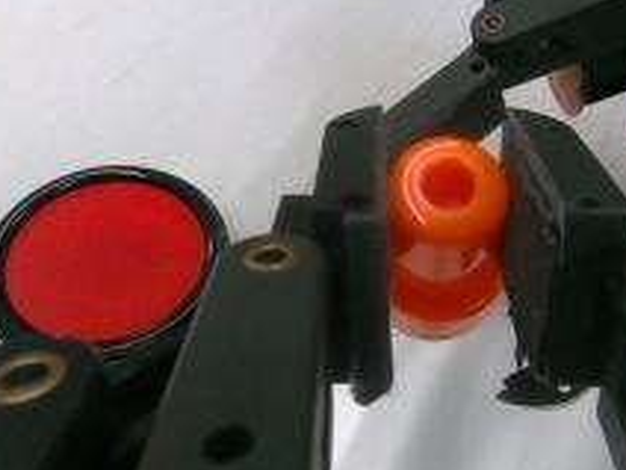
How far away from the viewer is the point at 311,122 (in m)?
0.248

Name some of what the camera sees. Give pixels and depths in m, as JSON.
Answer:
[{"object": "orange stamp-shaped knob", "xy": [447, 232], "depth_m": 0.102}]

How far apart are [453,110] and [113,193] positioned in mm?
121

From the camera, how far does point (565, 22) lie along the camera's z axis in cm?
12.8

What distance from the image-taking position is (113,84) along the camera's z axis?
0.253 metres

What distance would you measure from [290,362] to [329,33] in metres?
0.237

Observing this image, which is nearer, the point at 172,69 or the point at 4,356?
the point at 4,356

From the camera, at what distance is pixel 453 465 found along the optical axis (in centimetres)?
17.5

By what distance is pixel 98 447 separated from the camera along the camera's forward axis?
0.215 feet

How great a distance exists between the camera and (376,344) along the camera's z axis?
8.9 cm

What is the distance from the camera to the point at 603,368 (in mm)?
83

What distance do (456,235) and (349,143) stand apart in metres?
0.023

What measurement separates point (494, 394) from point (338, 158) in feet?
0.394

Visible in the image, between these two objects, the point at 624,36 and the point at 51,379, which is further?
the point at 624,36

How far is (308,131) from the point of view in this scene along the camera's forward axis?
24.5 cm

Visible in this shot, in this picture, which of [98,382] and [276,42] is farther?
[276,42]

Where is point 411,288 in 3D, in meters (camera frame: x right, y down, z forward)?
(0.018, 0.009, 0.111)

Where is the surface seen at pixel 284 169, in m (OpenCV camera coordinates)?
(-0.009, -0.023, 0.234)
